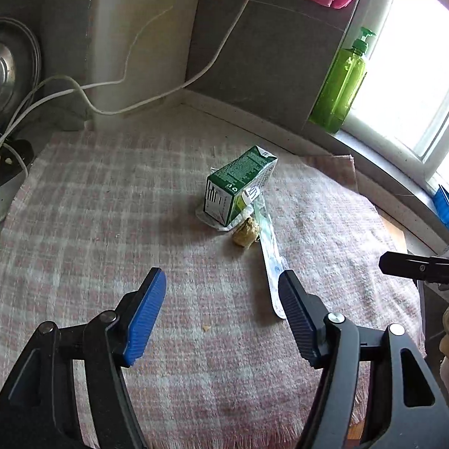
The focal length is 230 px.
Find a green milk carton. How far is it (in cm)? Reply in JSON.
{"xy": [238, 185], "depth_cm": 25.7}
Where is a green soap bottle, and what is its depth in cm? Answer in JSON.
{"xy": [343, 85], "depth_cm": 40.8}
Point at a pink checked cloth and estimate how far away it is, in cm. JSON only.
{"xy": [111, 219], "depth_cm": 26.6}
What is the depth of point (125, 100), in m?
0.379
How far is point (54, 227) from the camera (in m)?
0.234
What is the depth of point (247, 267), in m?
0.267
